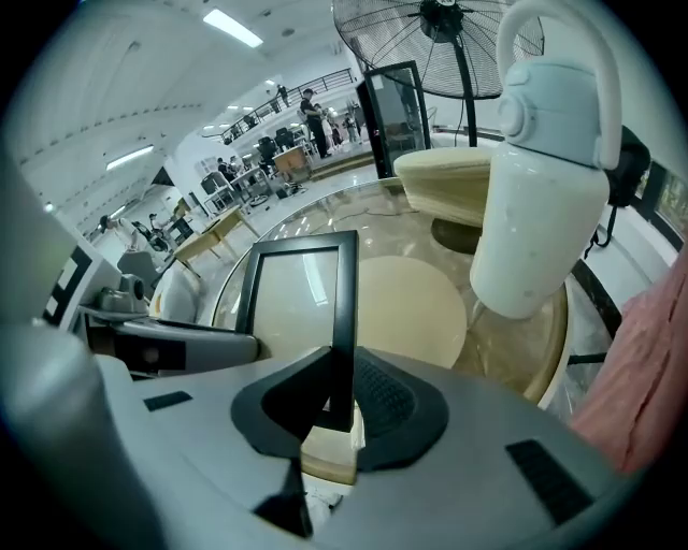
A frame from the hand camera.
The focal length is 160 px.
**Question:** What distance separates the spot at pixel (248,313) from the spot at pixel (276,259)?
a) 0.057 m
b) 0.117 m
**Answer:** a) 0.057 m

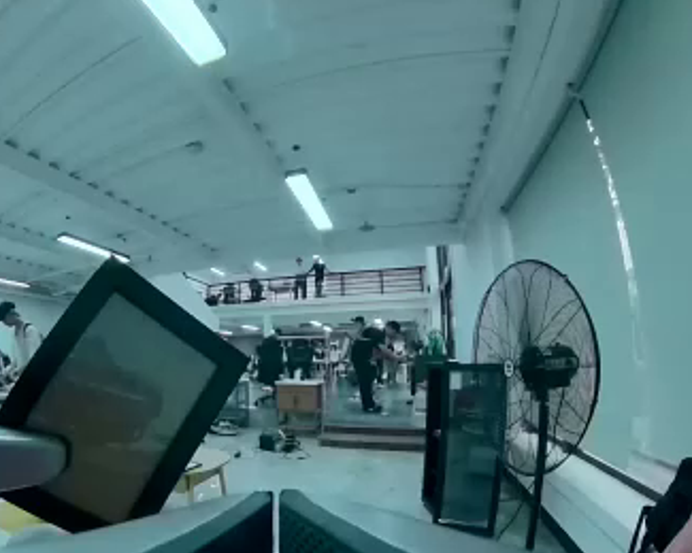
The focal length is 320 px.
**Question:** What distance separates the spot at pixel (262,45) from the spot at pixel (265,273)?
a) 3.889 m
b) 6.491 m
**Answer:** a) 3.889 m

